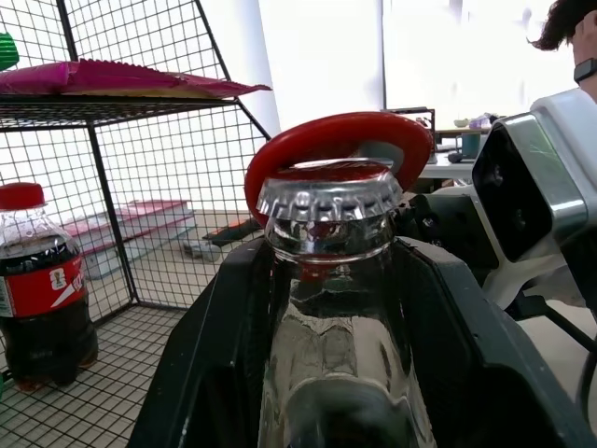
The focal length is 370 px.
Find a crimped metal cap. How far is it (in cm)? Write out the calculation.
Position in the image: (345, 189)
Edge pixels: (259, 196), (399, 185)
Size in the image = √((399 - 259)² + (196 - 185)²) = 140 px
True size ≈ 3.2 cm
Depth = focal length · true size / size in the image = 370 · 3.2 / 140 = 8.5 cm
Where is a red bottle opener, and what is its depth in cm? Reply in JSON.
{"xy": [337, 135], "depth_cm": 7.5}
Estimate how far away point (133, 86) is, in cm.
19.1
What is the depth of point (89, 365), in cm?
32.9
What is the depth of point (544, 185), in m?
0.104
